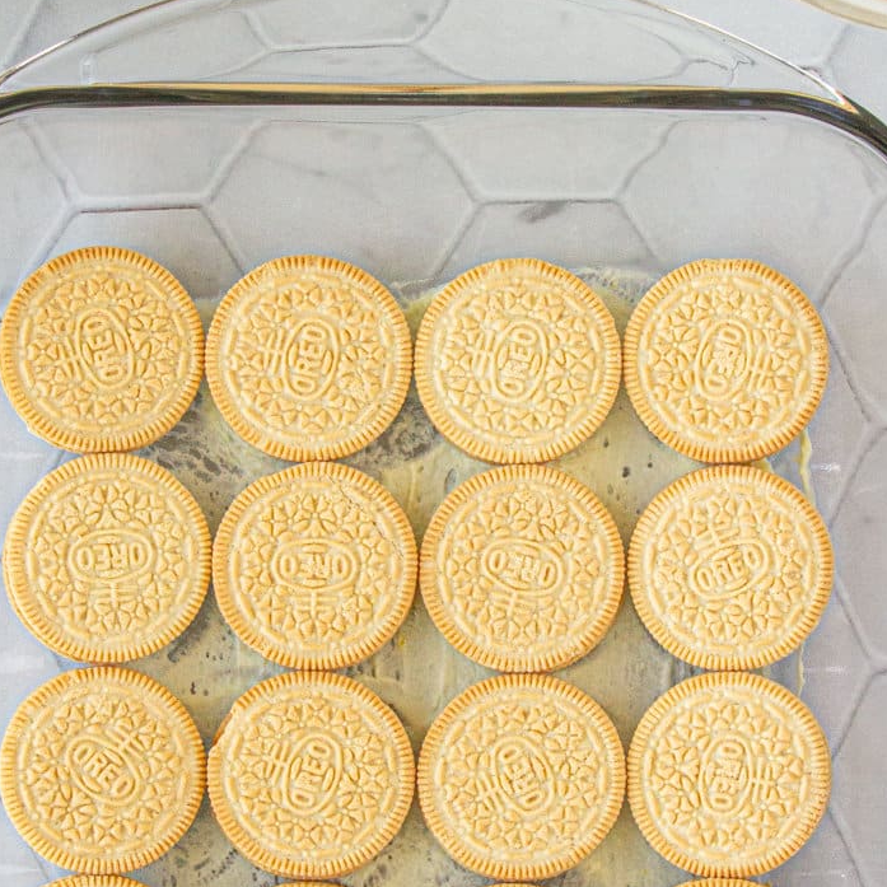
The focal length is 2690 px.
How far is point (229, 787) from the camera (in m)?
0.582
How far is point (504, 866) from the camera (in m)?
0.583
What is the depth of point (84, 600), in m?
0.581
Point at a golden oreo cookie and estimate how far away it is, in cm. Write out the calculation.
Pixel: (308, 358)
Opposite edges: (251, 270), (368, 442)
Span in the image = sqrt((368 - 251)^2 + (442 - 270)^2) = 208 px
Physical span ≈ 4.5 cm
Depth = focal length * physical span / span in the image = 2690 * 4.5 / 208 = 58.2 cm
